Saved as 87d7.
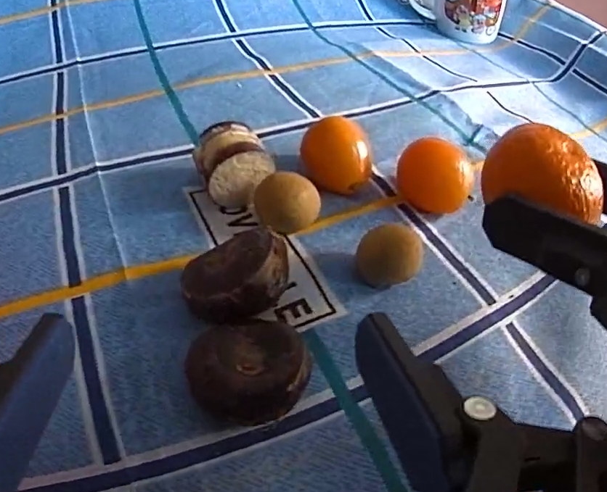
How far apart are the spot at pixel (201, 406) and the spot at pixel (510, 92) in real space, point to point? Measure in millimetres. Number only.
337

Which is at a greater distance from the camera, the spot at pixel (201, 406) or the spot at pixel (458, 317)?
spot at pixel (458, 317)

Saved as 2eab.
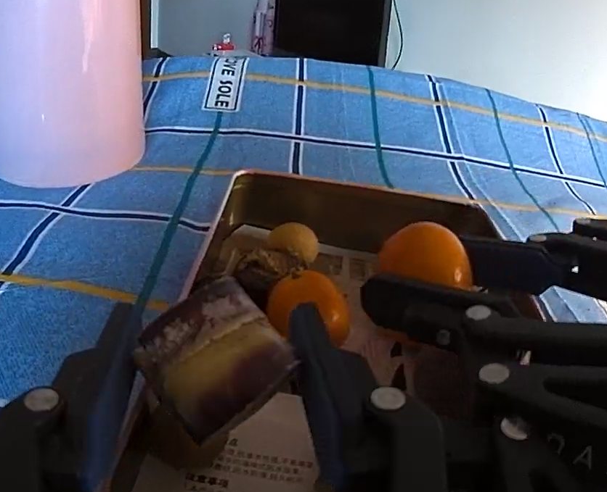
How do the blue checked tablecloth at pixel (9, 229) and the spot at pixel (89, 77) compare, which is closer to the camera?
blue checked tablecloth at pixel (9, 229)

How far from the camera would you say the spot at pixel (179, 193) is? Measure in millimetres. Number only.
300

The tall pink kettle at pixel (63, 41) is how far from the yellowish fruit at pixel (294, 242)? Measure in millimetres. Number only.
201

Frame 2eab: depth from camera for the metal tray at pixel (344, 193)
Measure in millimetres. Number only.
247

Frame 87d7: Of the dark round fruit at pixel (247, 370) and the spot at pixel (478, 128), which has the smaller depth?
dark round fruit at pixel (247, 370)

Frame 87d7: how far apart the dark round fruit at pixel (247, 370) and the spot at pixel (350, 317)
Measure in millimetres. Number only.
56

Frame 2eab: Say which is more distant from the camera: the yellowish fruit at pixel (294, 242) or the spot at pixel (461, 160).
spot at pixel (461, 160)

